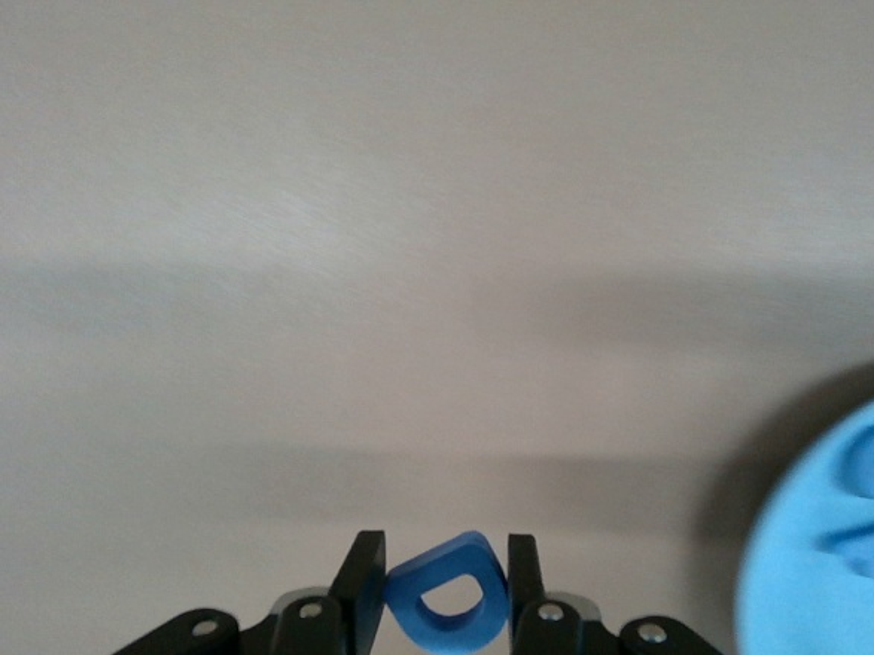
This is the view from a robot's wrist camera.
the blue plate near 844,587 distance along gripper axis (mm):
74
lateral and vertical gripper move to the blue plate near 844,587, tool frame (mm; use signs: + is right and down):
163, 38
